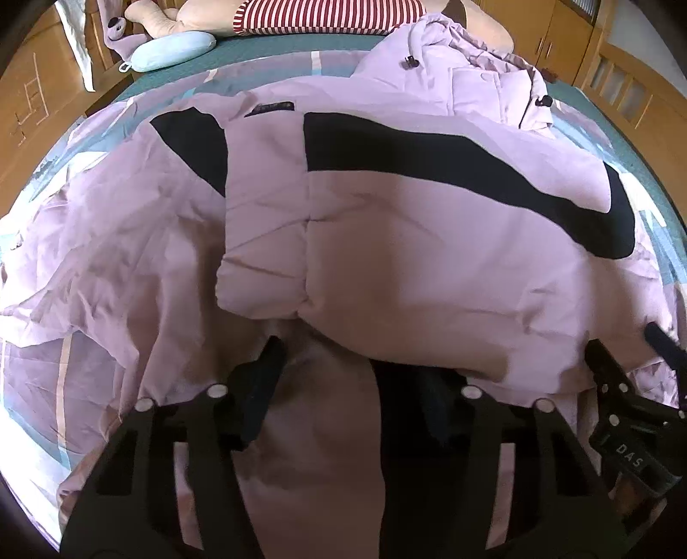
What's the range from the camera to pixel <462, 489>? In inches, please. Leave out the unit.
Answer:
1.5
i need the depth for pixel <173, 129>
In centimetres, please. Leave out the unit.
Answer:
15.4
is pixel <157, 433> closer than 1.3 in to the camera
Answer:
No.
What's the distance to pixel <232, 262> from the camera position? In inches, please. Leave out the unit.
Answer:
3.8
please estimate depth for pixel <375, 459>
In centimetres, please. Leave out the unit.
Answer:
8.5
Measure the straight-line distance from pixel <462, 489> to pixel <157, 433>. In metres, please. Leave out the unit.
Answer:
0.077
